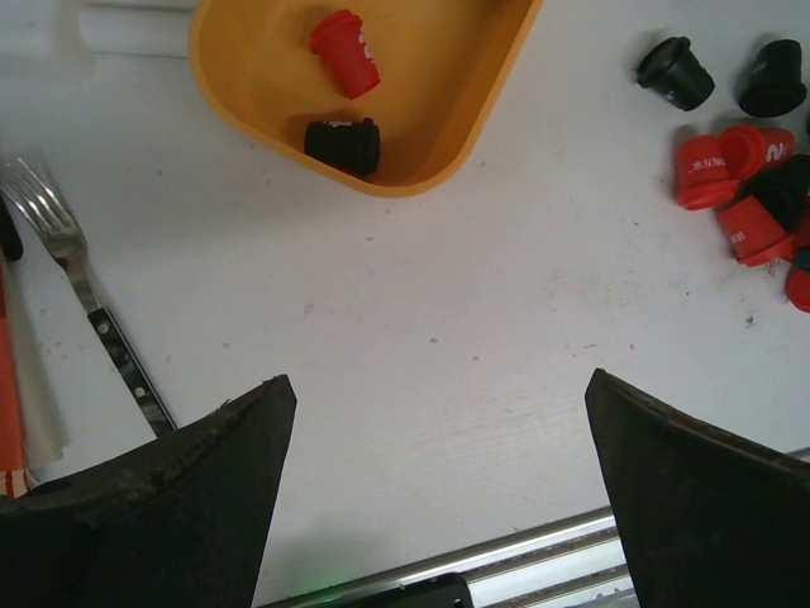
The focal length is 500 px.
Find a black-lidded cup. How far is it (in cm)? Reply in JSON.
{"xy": [671, 70], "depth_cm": 31.7}
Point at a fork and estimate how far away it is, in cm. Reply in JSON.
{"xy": [32, 193], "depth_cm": 31.3}
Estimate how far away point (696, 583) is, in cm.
8.7
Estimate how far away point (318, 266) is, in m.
0.333
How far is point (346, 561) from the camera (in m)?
0.346
